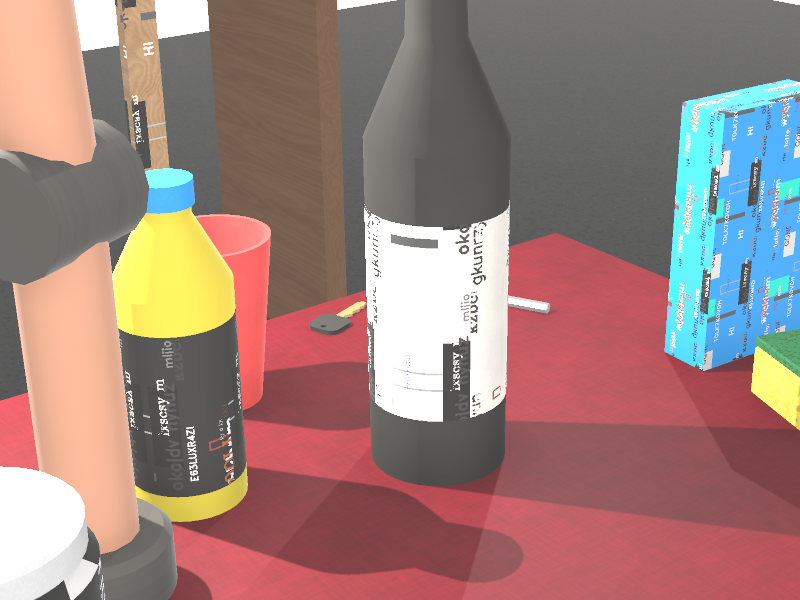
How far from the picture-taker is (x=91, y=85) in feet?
15.976

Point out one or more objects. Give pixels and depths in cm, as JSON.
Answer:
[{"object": "key", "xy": [335, 321], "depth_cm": 92.0}]

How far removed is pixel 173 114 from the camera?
4.504 meters

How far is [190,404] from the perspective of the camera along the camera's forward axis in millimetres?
675

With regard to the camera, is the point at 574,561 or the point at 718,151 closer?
the point at 574,561

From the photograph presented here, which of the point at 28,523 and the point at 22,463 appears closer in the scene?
the point at 28,523

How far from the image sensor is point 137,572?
610 millimetres

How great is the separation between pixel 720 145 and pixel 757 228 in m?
0.070

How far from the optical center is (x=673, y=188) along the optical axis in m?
3.746

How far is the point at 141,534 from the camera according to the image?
0.629 meters

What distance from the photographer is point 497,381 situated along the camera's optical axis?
2.372 feet

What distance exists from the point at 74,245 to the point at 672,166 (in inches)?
138.68

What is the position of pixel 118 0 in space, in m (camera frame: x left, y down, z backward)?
(0.657, -0.699, -3.139)

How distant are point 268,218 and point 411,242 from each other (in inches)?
87.07

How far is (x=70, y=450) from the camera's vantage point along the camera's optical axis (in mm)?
591

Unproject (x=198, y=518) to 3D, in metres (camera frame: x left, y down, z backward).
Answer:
(0.105, 0.114, -0.702)

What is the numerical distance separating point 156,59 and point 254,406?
100.15 inches

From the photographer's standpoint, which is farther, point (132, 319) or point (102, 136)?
point (132, 319)
